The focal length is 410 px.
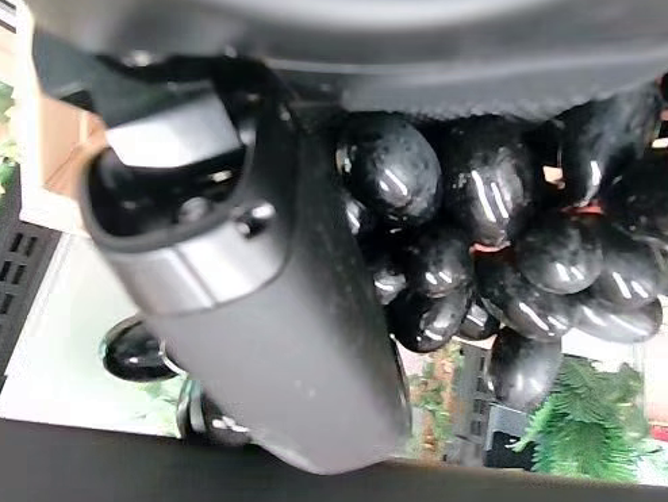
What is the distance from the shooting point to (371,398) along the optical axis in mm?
81

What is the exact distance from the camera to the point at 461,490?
11.3cm

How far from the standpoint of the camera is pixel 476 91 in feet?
0.200

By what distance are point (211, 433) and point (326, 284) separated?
0.059 metres

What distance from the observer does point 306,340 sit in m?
0.064

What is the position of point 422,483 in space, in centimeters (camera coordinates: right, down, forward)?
(2.5, 6.5, 11.0)

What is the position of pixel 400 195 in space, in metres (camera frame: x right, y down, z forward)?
(0.015, -0.012, 0.088)

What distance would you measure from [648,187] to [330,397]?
0.079 meters

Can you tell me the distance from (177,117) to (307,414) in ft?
0.175

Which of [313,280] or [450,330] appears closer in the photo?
[313,280]

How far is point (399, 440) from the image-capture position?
0.310 feet

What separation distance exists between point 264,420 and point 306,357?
0.017 m

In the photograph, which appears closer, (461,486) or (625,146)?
(625,146)

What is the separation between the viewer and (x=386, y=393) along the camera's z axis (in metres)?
0.085

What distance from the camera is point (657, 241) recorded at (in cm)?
8.6

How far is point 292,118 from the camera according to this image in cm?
6.2

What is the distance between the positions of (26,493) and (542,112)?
0.126 m

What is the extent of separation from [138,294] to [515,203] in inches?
3.00

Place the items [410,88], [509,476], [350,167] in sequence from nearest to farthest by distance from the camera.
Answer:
[410,88] < [350,167] < [509,476]

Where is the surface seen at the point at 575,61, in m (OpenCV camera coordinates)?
(0.033, -0.026, 0.053)

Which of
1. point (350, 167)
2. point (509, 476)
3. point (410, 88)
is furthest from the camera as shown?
point (509, 476)

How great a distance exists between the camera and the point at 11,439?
8.9 cm
